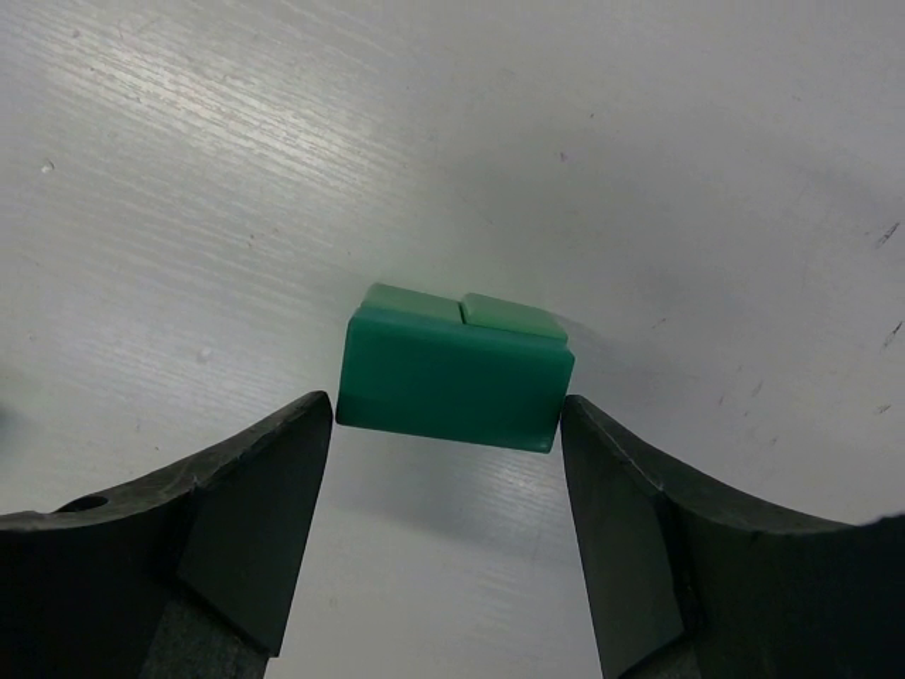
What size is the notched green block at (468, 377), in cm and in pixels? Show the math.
Physical size ≈ 5.6 cm
Opposite edges: (344, 361), (564, 391)
Size in the image = √((564 - 344)² + (391 - 361)²) = 222 px
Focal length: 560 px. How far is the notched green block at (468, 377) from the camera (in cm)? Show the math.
Distance from the camera = focal length × physical size / size in the image = 560 × 5.6 / 222 = 14.1 cm
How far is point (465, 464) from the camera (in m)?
0.20
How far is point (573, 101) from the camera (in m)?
0.17
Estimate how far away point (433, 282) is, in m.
0.18
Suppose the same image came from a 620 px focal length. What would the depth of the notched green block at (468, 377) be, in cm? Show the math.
Distance from the camera = focal length × physical size / size in the image = 620 × 5.6 / 222 = 15.6 cm
